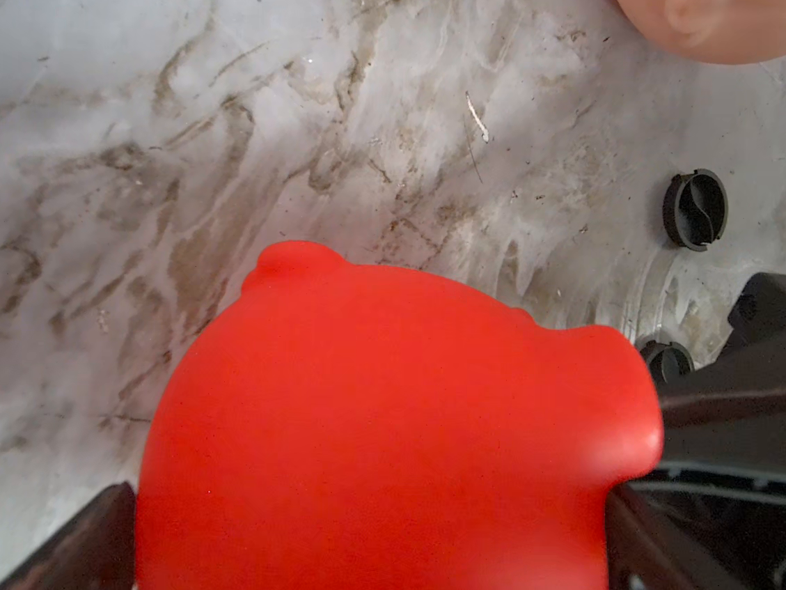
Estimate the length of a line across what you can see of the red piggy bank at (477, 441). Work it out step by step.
Actual span ≈ 9.4 cm
Edges: (147, 441), (661, 441)
Apparent span = 661 - 147 = 514 px
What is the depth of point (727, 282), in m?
0.24
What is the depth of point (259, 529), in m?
0.07
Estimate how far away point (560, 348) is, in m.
0.09
